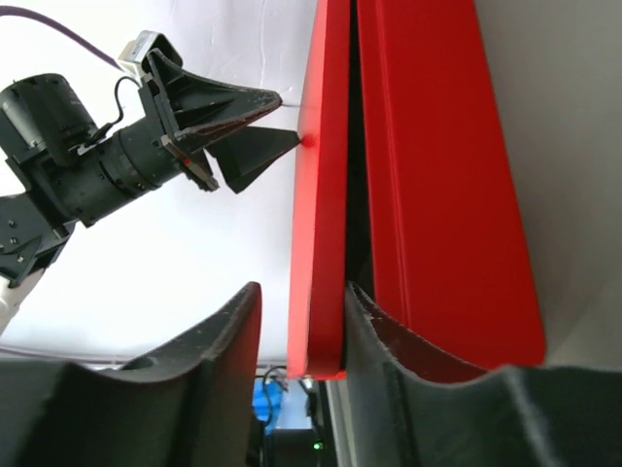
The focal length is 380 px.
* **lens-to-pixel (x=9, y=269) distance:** 31 centimeters
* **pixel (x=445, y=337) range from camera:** 13 centimeters
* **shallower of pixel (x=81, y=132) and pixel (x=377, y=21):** pixel (x=377, y=21)
